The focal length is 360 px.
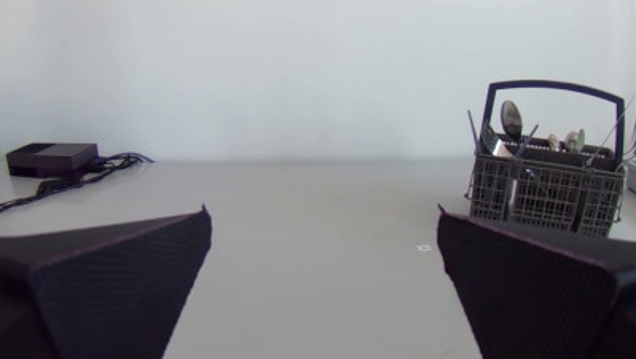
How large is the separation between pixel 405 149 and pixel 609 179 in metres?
0.505

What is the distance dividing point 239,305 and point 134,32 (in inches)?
26.62

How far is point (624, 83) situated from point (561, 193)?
2.455 ft

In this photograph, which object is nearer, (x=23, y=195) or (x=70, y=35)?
(x=23, y=195)

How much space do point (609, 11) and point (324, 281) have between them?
1.023 meters

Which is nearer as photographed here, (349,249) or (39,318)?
(39,318)

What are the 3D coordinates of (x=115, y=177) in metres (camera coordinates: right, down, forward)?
(-0.441, 0.009, 0.704)

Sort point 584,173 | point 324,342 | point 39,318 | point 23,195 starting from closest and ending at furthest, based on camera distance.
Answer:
point 39,318, point 324,342, point 584,173, point 23,195

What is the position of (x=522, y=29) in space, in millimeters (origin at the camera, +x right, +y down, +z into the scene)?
(494, -344, 714)

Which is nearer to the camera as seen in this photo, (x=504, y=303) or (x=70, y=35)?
(x=504, y=303)

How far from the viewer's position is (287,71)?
2.461 feet

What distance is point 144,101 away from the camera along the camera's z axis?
770 millimetres

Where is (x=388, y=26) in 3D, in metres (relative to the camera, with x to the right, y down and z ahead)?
(0.152, -0.326, 0.717)

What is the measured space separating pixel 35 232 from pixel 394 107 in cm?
75.2

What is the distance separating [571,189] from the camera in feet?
1.250

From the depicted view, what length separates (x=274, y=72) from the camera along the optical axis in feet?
2.464

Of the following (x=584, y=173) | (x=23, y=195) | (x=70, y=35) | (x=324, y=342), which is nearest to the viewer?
(x=324, y=342)

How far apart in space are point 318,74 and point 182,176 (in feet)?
1.187

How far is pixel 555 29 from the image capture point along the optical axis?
710mm

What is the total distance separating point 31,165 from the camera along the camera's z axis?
64.9 cm

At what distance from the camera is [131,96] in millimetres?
764

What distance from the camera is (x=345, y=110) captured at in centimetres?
78.2

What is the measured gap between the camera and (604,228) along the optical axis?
1.211 feet
